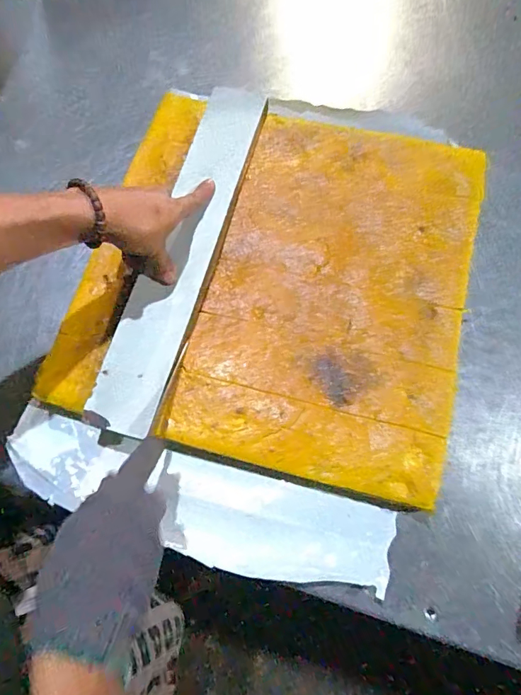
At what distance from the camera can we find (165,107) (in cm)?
57.3

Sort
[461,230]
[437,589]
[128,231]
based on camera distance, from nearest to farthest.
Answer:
1. [128,231]
2. [437,589]
3. [461,230]

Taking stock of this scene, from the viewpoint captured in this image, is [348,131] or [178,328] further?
[348,131]

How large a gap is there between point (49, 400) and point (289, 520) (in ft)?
0.915

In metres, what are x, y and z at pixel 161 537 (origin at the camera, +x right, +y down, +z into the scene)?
(-0.098, 0.190, 0.435)

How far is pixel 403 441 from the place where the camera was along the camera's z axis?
0.442 meters

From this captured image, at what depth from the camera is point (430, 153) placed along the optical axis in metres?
0.540

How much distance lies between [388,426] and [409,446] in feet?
0.090

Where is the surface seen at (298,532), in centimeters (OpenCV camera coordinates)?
(3.8, 18.7, 44.1)

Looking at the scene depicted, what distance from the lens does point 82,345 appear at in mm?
484

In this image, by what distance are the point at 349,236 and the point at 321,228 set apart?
3.5 centimetres

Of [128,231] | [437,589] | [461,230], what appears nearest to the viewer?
[128,231]

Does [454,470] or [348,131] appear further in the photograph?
[348,131]

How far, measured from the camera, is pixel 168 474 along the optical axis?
18.13 inches

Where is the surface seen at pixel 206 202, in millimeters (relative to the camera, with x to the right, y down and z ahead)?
(-61, -165, 495)

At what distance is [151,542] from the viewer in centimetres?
43.2

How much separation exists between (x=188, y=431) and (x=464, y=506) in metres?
0.298

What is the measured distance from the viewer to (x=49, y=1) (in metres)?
0.572

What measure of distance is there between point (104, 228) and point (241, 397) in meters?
0.209

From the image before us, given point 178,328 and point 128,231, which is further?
point 178,328

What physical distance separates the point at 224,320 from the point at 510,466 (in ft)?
1.129

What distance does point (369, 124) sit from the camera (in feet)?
1.842

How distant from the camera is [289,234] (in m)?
0.519
